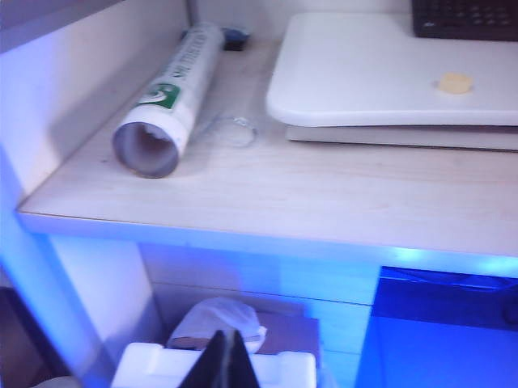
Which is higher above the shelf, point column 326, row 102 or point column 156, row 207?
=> point column 326, row 102
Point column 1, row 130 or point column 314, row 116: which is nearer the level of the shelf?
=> point column 314, row 116
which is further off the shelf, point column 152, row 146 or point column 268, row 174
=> point column 152, row 146
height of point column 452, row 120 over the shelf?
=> 1.9 inches
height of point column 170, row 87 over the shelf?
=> 2.6 inches
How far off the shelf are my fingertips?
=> 5.6 inches
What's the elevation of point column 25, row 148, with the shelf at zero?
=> 1.7 inches
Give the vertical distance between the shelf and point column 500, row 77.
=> 2.2 inches
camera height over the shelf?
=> 9.1 inches
